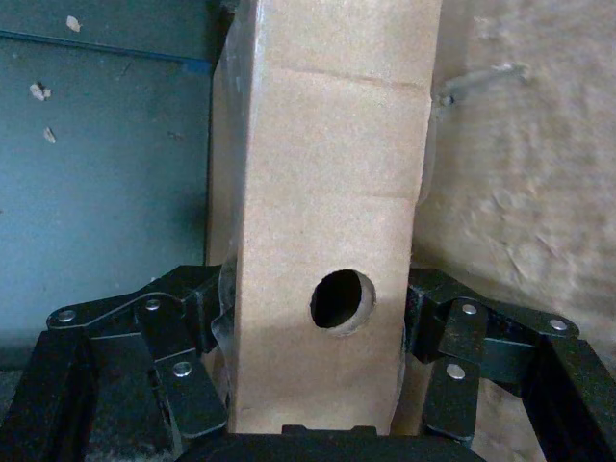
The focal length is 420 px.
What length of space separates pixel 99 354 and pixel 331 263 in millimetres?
65

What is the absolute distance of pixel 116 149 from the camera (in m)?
0.239

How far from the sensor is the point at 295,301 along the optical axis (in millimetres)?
117

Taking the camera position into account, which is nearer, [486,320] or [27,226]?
[486,320]

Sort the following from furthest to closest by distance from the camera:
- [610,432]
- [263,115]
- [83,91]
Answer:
[83,91]
[263,115]
[610,432]

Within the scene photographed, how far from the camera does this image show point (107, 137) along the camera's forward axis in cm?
23.6

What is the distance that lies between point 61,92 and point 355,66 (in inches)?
7.39

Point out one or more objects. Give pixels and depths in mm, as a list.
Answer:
- cardboard box (325,192): 116 mm

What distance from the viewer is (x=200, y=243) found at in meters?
0.267

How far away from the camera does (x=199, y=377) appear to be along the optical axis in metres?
0.084

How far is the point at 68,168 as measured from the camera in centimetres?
23.2

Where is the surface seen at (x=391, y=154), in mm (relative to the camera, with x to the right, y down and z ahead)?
(23, -22, 121)

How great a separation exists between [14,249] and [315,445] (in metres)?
0.233

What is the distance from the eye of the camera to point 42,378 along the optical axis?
0.266ft

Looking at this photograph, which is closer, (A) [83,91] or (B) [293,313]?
(B) [293,313]

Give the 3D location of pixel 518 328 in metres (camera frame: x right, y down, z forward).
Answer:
(0.054, 0.025, 0.110)

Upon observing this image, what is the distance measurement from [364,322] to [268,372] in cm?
3.1

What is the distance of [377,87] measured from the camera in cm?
11.7
